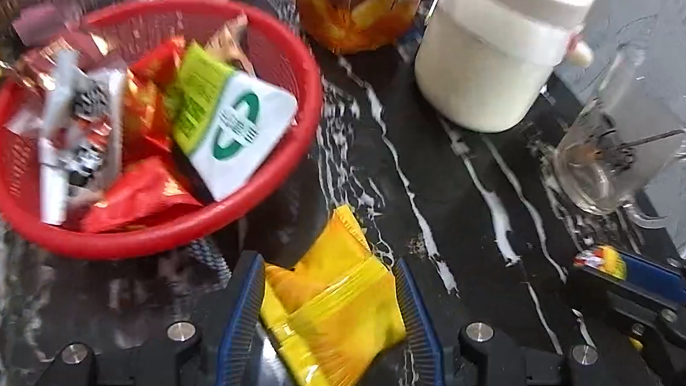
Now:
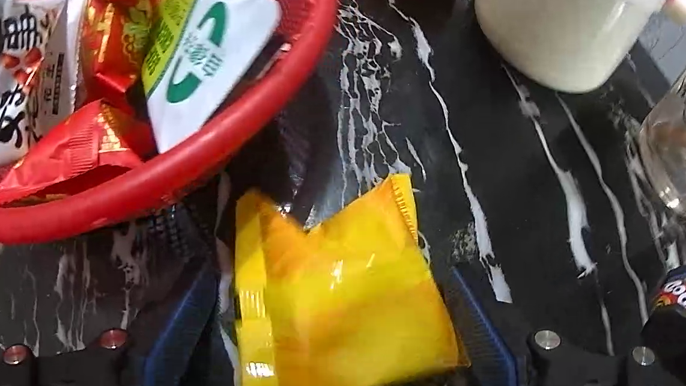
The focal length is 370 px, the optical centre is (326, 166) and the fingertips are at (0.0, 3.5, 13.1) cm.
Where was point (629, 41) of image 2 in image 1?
[535, 91]
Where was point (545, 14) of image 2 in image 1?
[468, 79]
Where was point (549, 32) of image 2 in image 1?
[472, 92]
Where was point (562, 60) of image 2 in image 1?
[483, 110]
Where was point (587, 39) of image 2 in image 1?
[502, 94]
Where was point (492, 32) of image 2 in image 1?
[428, 91]
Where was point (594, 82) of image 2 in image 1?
[510, 124]
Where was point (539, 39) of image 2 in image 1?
[465, 97]
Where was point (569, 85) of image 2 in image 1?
[491, 128]
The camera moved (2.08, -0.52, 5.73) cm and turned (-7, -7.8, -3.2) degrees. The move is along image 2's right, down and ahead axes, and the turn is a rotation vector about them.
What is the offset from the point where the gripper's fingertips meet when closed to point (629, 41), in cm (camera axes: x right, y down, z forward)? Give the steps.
Same point in image 1: (535, 91)
Lens distortion: too large to triangulate
Depth ≈ 13.6 cm
Right of the camera ≈ 15.9 cm
Down from the camera ≈ -6.6 cm
Offset = (right, down, depth) − fingertips = (15.9, -6.6, 13.6) − (0.0, 3.5, 13.1) = (15.9, -10.1, 0.5) cm
Between the fingers? no
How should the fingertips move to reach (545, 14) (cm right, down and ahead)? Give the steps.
Same point in image 1: (468, 79)
Lens distortion: too large to triangulate
Depth ≈ 14.2 cm
Right of the camera ≈ 10.4 cm
Down from the camera ≈ -7.2 cm
Offset = (right, down, depth) − fingertips = (10.4, -7.2, 14.2) − (0.0, 3.5, 13.1) = (10.4, -10.7, 1.1) cm
Between the fingers? no
